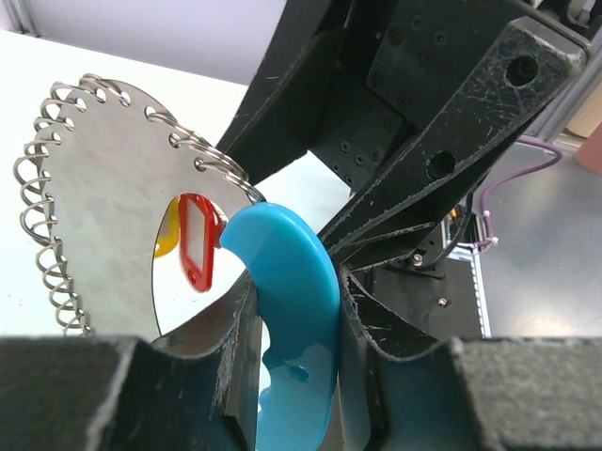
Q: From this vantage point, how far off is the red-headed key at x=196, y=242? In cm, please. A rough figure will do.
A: 15 cm
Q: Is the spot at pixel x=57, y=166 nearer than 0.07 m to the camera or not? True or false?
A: false
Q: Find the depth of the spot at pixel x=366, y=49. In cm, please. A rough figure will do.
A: 14 cm
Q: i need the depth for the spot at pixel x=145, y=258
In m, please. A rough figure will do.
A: 0.14 m
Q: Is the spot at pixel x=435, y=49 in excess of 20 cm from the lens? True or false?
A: false
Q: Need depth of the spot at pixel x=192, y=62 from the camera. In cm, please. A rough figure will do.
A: 72 cm
